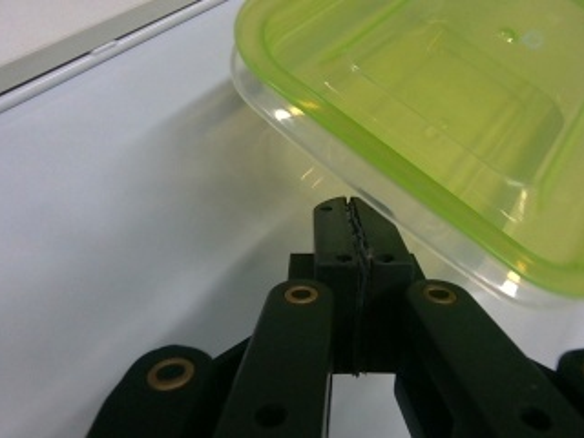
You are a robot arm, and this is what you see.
Which is nearer to the camera, would you say: point (229, 336) or point (457, 165)?
=> point (229, 336)
Depth estimate for point (276, 35), please. Report lengths in centimetres.
=> approx. 15.8 cm
is point (203, 99) behind point (497, 66) depth-wise
Write 1 for yes and 0 for no.
=> 0
what is distance between point (497, 66) and point (457, 165)
Report lengths in centimetres.
=> approx. 6.7 cm
Distance of point (453, 168) from the lens? Report lengths in centimetres.
=> approx. 15.2 cm
How far does the camera sit from point (347, 422)? Report lengths in centimetres.
=> approx. 10.8 cm
